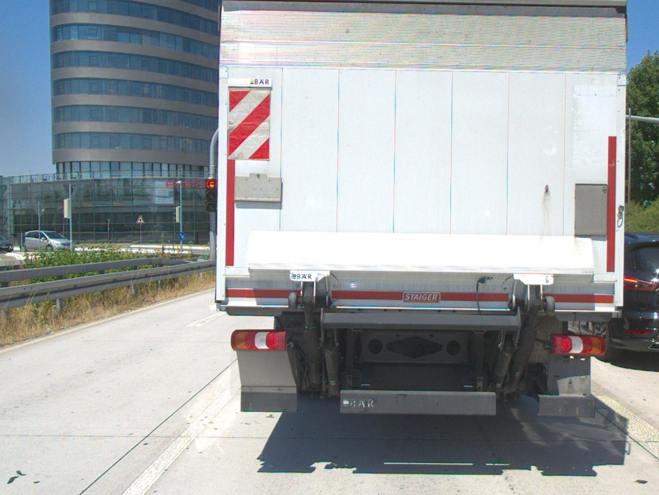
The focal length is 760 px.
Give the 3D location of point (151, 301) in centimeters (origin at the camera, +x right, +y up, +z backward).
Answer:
(-396, -114, -1726)

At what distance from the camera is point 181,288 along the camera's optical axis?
20.5 m

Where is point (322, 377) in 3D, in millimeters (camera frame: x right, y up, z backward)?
(-43, -813, -5008)

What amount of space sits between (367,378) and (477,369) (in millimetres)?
766

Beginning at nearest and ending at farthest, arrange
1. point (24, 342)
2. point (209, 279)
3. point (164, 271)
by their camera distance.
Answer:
point (24, 342) < point (164, 271) < point (209, 279)

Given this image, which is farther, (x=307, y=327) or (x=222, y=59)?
(x=307, y=327)

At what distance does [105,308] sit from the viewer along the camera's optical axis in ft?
50.0

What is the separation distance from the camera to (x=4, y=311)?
11923 millimetres

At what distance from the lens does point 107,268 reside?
1634 centimetres

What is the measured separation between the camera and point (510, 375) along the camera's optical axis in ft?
16.0

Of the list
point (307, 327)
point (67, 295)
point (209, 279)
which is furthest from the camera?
point (209, 279)

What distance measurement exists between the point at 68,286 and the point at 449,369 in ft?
33.7

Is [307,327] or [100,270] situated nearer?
[307,327]

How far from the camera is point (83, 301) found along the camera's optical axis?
15.7 meters

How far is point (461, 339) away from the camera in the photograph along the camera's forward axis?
622 cm

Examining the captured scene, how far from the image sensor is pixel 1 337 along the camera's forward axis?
1099 cm

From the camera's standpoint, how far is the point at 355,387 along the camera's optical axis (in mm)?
5107

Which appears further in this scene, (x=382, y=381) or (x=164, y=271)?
(x=164, y=271)

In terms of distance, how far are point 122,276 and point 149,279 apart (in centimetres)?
168

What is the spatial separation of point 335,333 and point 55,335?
647cm

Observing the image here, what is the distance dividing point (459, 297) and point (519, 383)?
2.74 ft

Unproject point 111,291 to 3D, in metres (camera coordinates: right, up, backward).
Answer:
(-5.06, -0.96, -17.99)

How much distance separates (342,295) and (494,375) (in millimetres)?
1253
